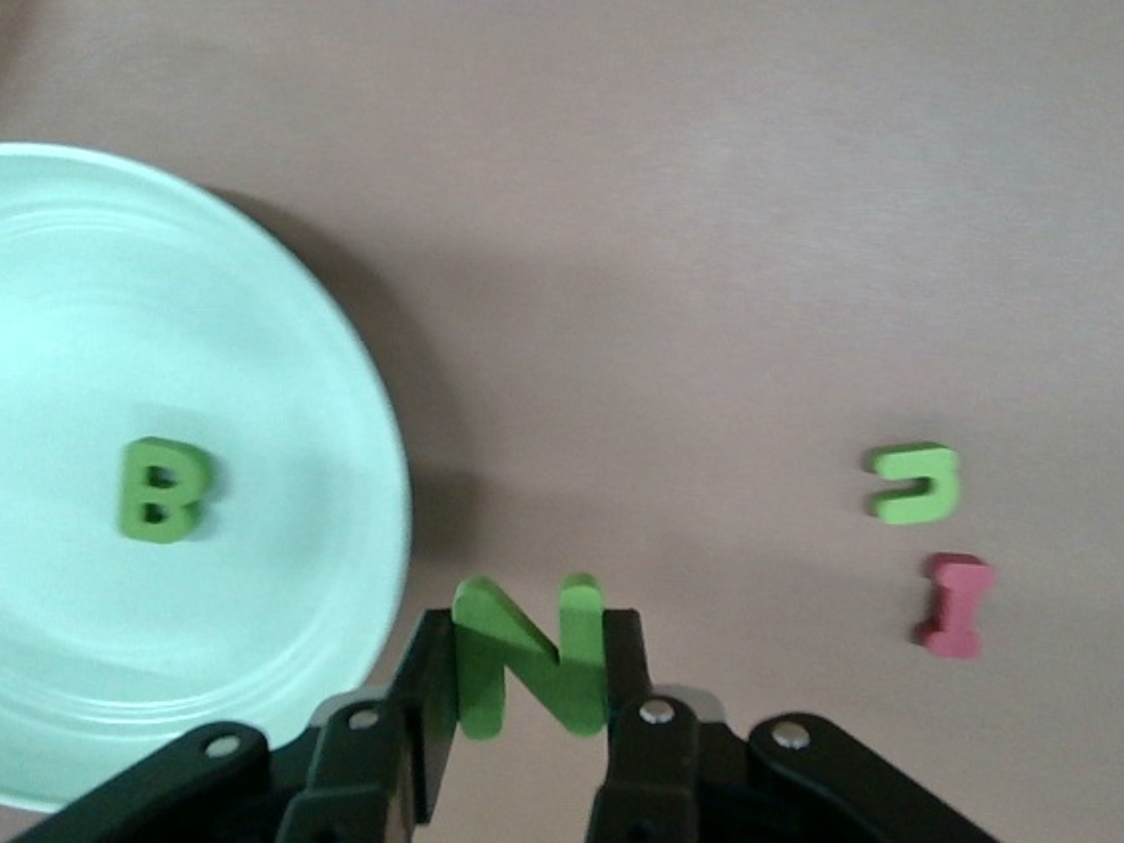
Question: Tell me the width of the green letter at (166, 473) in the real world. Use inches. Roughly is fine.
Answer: Approximately 1 inch.

